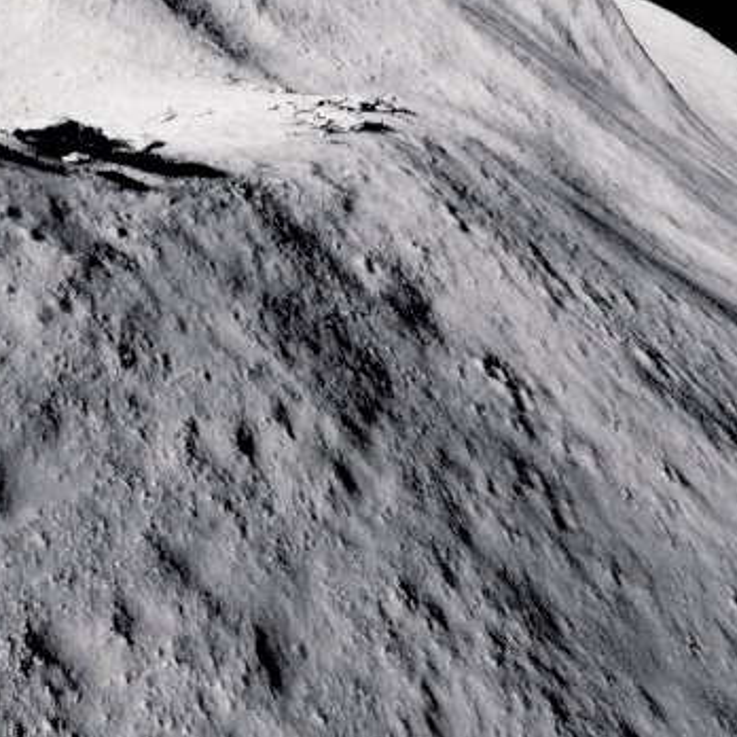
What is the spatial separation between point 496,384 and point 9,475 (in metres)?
12.9

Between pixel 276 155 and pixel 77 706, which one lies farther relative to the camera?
pixel 276 155

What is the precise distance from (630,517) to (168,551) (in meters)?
11.8

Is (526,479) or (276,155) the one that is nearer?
(526,479)

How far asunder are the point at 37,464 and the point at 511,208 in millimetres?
29298

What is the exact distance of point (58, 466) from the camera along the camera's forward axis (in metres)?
8.88

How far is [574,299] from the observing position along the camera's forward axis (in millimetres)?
28068

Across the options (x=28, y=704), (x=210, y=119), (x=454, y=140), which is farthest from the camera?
(x=210, y=119)

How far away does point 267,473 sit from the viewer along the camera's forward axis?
1112 centimetres

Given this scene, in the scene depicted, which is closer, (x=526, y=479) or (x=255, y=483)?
(x=255, y=483)

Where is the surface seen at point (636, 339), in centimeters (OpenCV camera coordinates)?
(1020, -100, 2818)

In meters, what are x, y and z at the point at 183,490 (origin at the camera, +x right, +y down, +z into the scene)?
(-2.82, 1.85, 9.83)

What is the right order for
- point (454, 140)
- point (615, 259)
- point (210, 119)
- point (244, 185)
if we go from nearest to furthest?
point (244, 185)
point (615, 259)
point (454, 140)
point (210, 119)

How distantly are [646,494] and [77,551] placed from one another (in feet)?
48.2

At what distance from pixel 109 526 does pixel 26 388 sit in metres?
2.69

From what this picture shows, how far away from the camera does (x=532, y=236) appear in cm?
3232

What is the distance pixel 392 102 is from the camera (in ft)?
137

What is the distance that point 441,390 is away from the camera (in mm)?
16562

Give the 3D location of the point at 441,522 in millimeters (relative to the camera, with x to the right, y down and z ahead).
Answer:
(1287, 2872, 12658)

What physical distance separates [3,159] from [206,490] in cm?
1078

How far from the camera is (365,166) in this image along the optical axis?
28.6m

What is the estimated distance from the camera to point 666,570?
1570cm

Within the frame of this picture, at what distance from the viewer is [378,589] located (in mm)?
10478
